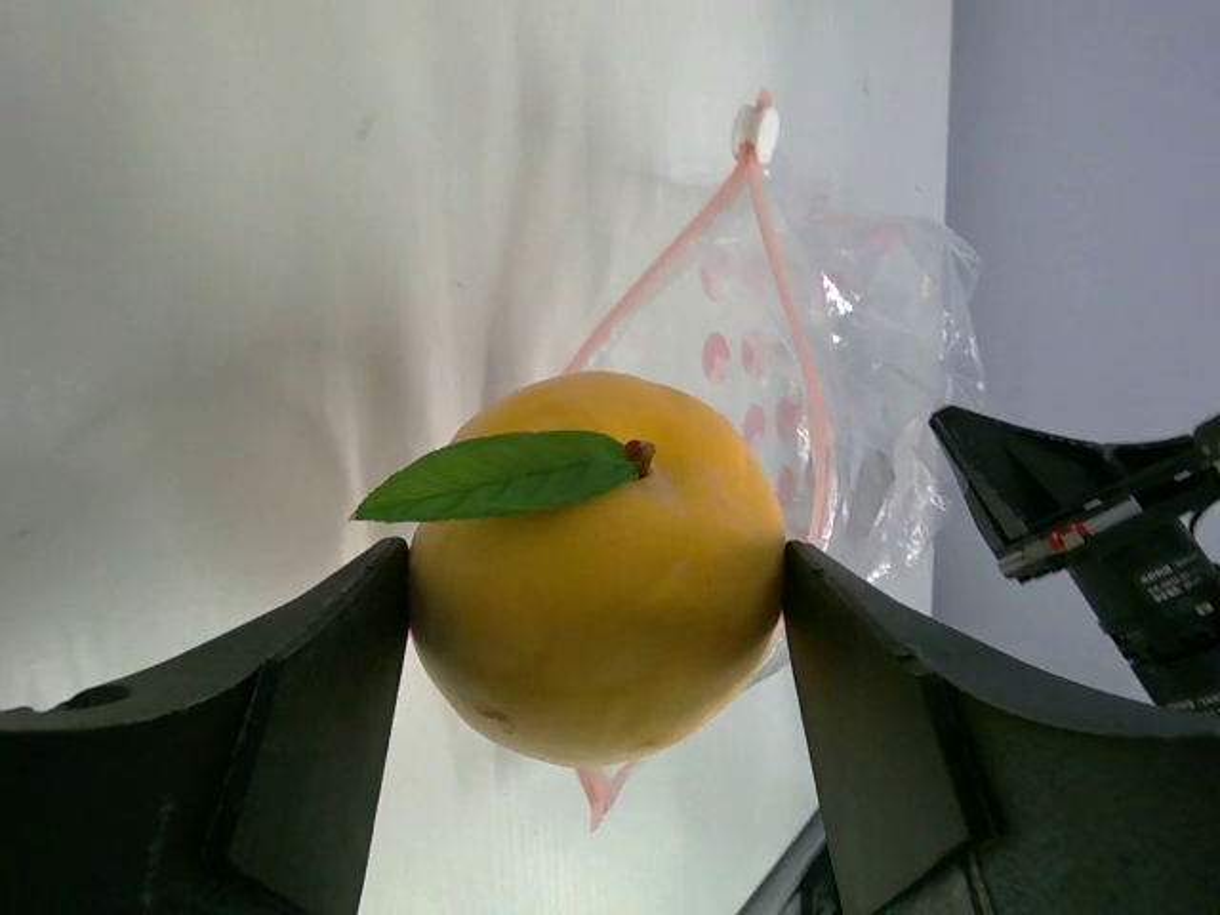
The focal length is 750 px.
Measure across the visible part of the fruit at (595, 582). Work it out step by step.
Real size ≈ 7.1 cm
Endpoints: (522, 754), (678, 393)
Apparent size = √((678 − 522)² + (754 − 393)²) = 393 px
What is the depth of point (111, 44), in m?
0.15
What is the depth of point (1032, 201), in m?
0.71
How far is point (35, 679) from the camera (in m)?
0.15
